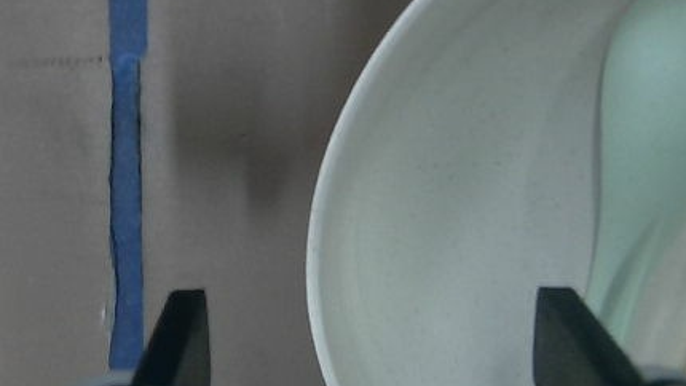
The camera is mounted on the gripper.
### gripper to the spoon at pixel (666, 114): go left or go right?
right

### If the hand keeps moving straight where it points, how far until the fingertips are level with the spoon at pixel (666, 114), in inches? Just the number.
1.3

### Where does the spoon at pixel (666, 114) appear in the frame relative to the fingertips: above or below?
above

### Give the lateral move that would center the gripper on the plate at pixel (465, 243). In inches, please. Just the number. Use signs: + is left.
-1.1

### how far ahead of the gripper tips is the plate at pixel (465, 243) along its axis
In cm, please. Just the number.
4.7

